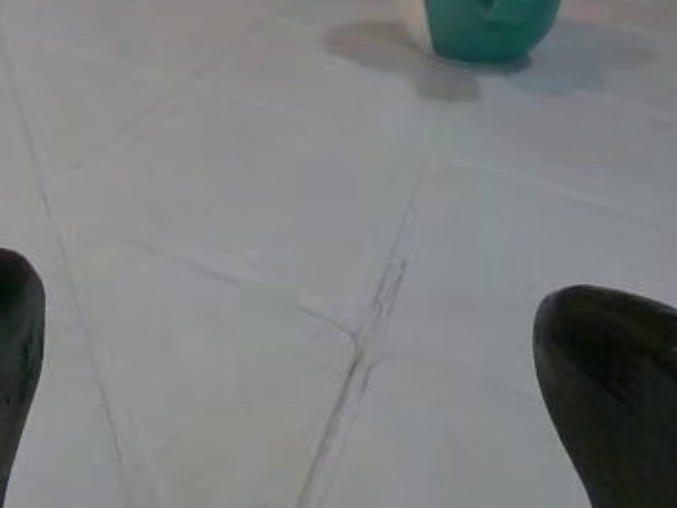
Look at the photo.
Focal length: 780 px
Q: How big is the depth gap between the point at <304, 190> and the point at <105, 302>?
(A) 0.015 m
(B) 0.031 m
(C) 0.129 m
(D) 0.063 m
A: D
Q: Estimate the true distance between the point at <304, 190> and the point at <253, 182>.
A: 0.018 m
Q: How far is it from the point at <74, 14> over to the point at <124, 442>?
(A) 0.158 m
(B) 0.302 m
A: B
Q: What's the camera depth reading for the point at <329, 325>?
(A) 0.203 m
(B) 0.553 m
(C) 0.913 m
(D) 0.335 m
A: A
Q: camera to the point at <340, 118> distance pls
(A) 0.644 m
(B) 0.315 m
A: B
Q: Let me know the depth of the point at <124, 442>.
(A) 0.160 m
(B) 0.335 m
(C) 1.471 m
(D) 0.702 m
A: A
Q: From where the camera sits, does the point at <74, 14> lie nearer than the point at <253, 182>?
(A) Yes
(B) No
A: B
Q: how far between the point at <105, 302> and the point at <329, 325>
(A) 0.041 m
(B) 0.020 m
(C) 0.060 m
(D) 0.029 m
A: C
